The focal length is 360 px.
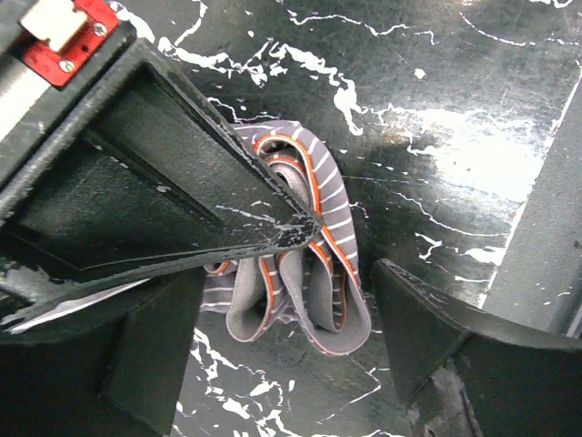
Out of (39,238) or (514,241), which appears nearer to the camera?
(39,238)

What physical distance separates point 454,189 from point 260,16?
11.0cm

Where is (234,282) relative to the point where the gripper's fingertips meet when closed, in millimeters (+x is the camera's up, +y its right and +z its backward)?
(-8, -25, -12)

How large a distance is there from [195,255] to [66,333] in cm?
4.1

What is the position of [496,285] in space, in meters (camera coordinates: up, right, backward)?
(-0.026, 0.083, -0.143)

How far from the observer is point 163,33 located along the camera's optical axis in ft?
0.543

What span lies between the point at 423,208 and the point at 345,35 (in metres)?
0.078

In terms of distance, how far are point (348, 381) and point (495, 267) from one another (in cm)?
8.2

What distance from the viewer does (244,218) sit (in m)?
0.108

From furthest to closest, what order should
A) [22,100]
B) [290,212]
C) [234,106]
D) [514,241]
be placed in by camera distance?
[234,106], [514,241], [290,212], [22,100]

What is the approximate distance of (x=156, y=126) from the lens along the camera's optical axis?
0.282 feet

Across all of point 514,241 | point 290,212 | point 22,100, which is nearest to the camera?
point 22,100

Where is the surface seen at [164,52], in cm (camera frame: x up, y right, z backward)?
(8.0, -6.1, -16.7)

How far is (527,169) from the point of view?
0.133 m

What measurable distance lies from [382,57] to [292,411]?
0.168 meters

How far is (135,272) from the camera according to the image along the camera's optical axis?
9.4cm

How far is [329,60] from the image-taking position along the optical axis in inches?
5.78

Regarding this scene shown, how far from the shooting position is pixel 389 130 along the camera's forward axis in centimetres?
14.4

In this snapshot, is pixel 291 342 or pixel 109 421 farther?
pixel 291 342

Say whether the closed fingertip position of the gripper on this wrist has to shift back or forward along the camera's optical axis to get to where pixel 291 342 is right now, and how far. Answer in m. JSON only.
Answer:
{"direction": "forward", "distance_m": 0.021}

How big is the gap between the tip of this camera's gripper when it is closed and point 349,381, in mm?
64

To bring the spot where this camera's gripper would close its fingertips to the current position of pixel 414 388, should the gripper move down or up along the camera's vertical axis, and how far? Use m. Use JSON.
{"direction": "down", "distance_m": 0.027}

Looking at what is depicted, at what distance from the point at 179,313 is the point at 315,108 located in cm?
9.8

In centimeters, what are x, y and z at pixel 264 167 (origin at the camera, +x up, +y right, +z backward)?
(1.5, -0.8, -10.2)

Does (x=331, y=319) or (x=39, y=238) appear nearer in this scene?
(x=39, y=238)

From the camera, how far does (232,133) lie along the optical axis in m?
0.093

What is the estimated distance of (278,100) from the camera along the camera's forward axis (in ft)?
0.509
